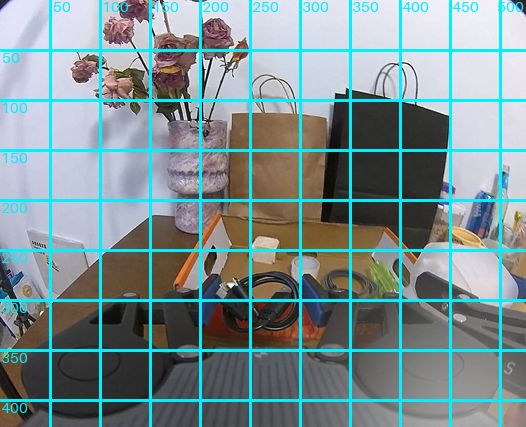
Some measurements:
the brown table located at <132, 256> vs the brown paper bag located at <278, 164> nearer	brown table
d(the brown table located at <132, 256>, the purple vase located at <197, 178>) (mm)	199
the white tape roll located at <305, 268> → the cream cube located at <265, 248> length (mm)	79
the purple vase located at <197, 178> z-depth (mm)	463
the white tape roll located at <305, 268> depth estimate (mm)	379
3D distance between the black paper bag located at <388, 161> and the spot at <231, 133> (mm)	336
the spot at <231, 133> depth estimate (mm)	513
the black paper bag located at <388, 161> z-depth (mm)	430
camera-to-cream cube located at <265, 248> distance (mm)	418
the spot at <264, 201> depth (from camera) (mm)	524
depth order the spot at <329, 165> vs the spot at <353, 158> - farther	spot at <329, 165>
